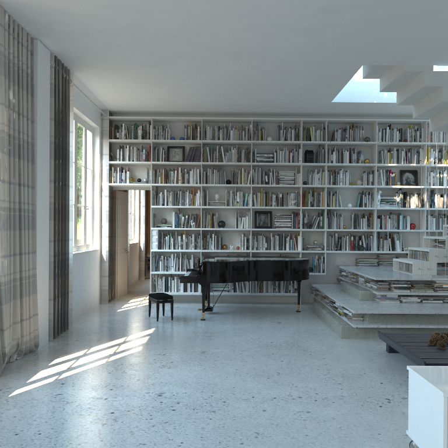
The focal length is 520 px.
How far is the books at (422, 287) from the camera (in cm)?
681.0
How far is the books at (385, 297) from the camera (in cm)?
670.5
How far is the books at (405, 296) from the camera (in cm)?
671.9
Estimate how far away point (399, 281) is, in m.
6.84
